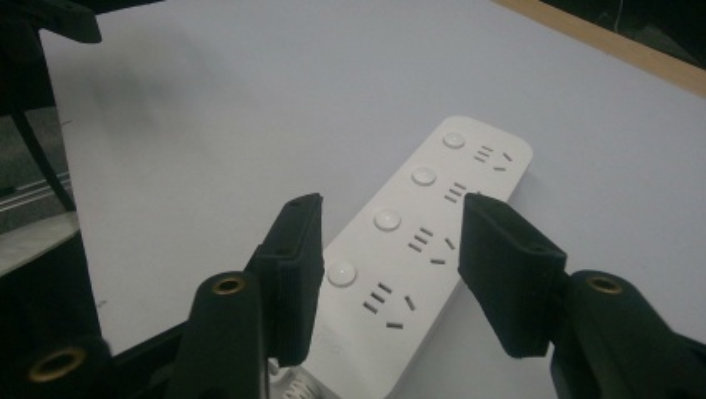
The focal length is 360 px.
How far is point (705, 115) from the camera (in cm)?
32.1
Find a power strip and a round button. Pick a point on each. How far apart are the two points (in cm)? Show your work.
Power strip: pixel (390, 256), depth ~ 19.2 cm
Round button: pixel (342, 273), depth ~ 18.4 cm
Difference across the image ~ 2.6 cm
Depth difference = 19.2 - 18.4 = 0.8 cm
Straight-line distance = sqrt(difference across the image**2 + depth difference**2) = sqrt(2.6**2 + 0.8**2) = 2.7 cm
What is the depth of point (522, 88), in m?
0.348
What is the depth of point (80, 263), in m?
0.264
